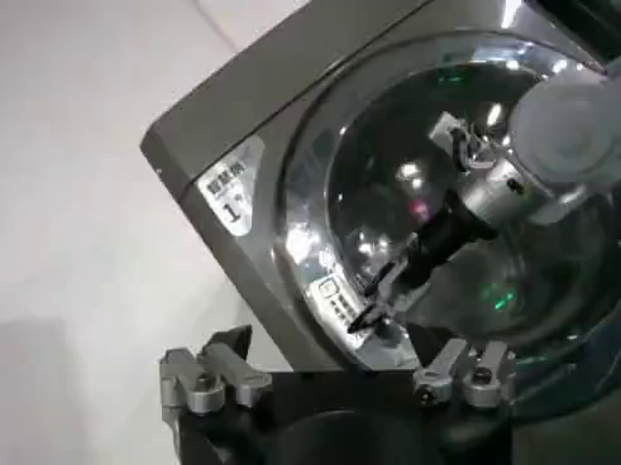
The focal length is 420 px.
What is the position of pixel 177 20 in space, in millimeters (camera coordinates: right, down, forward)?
(-567, -906, 1776)

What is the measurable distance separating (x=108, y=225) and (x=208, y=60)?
0.778 m

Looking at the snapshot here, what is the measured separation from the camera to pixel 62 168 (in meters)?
1.599

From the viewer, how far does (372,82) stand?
0.633 m

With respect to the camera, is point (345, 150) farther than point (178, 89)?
No

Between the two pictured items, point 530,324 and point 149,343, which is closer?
point 530,324

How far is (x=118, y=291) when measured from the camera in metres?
1.443

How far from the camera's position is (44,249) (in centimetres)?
150.6

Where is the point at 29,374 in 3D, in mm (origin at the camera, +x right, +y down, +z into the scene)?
(-934, 474, 1379)

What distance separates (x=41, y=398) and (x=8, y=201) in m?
0.745

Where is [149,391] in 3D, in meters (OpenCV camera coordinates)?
(-0.518, 0.512, 1.341)

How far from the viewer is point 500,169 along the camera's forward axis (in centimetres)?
37.1

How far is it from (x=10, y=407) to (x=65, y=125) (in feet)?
3.425

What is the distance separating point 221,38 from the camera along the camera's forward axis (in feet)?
5.699

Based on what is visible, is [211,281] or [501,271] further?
[211,281]

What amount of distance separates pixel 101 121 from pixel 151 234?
536 millimetres

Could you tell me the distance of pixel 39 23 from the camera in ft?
5.956

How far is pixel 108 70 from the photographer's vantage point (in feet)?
5.650

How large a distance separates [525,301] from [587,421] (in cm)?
16.2

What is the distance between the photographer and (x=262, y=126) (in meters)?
0.646

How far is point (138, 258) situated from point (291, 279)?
107.2 centimetres
